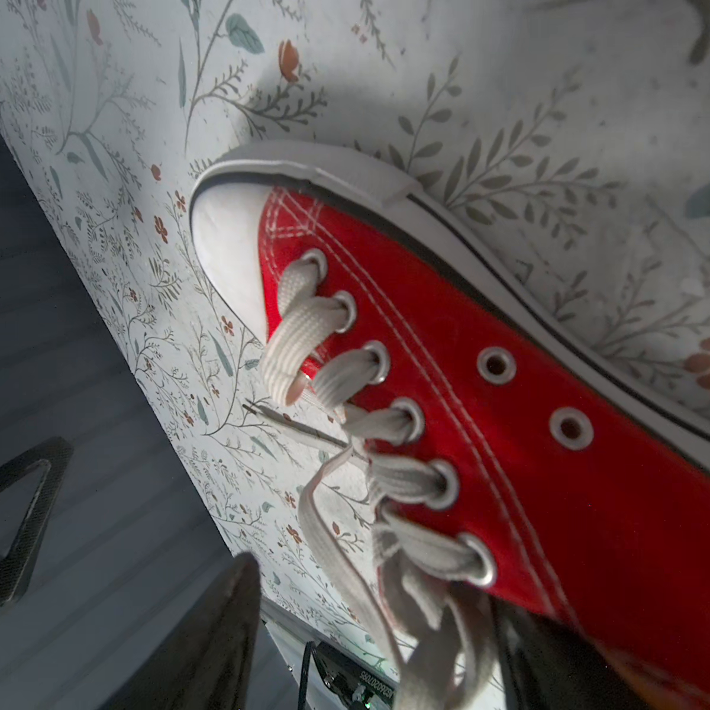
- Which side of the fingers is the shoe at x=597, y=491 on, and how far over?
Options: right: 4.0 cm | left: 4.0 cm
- right: 4.0 cm
